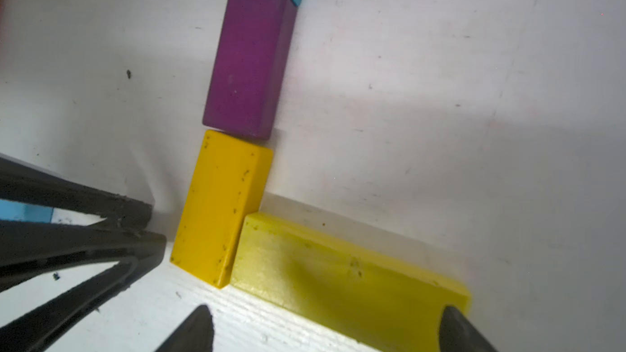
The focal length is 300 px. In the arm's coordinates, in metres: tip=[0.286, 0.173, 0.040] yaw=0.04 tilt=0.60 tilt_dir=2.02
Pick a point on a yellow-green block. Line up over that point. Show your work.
Yellow-green block: pixel (348, 294)
Where the gripper would land: (336, 296)
Error right in the picture ≈ 0.005 m
Error up in the picture ≈ 0.001 m
Picture right, in the arm's axes = (cos(yaw), sin(yaw)) = (cos(0.04), sin(0.04)) = (0.999, 0.040)
Picture up, in the arm's axes = (-sin(yaw), cos(yaw)) = (-0.040, 0.999)
Move = error right · picture right + error up · picture up = 0.005 · (0.999, 0.040) + 0.001 · (-0.040, 0.999) = (0.005, 0.001) m
Goal = tip + move = (0.286, 0.173) + (0.005, 0.001) = (0.291, 0.174) m
Distance to move = √(0.005² + 0.001²) = 0.005 m
Lined up before the move (within 0.02 m)? 0.005 < 0.02, so yes
